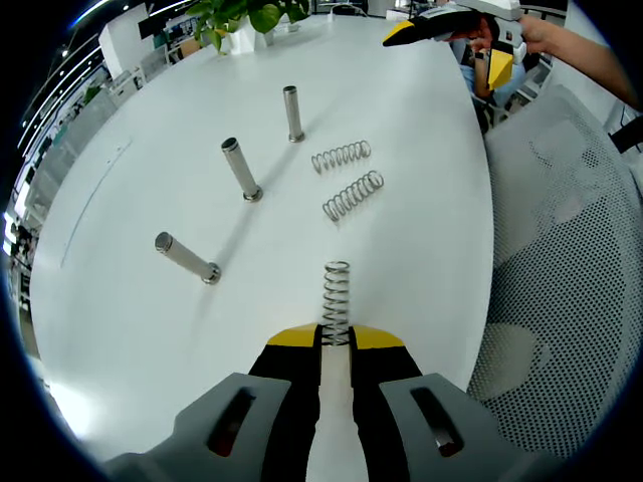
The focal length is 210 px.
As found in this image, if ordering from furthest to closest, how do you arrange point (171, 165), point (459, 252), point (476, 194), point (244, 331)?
point (171, 165)
point (476, 194)
point (459, 252)
point (244, 331)

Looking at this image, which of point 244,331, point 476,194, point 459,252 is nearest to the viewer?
point 244,331

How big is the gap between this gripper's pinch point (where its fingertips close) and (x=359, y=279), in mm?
40

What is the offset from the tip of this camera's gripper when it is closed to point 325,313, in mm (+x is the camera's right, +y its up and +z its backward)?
(-7, 8, -13)

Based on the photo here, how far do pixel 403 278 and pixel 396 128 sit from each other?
16.8 cm

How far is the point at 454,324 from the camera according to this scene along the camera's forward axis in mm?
122

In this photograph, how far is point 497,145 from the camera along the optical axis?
0.634ft

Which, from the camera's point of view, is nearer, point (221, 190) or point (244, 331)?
point (244, 331)

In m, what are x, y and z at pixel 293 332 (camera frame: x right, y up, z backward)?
(-0.018, -0.050, -0.099)

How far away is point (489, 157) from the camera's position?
0.207 m

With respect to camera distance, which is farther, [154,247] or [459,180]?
[459,180]

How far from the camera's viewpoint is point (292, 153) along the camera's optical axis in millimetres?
190

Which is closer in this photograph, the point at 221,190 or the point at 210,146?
the point at 221,190

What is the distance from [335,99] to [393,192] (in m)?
0.161

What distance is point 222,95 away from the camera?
265mm

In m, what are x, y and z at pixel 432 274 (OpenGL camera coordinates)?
(0.074, -0.029, -0.138)

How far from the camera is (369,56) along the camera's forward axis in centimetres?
33.7

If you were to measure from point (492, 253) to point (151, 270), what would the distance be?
30.2 cm

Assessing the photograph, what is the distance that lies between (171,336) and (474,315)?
0.231 meters

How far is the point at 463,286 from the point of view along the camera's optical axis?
133mm

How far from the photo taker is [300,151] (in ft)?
0.627

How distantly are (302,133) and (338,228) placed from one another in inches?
4.45

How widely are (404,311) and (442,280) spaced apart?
38mm

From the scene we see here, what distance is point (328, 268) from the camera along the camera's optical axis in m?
0.142

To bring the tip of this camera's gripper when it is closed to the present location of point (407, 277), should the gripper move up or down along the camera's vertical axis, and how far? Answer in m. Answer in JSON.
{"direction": "up", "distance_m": 0.029}

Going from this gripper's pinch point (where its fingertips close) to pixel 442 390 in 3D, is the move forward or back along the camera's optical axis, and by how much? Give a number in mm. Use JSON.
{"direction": "back", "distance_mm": 67}

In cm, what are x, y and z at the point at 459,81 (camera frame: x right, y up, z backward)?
(28.9, 34.1, -31.3)
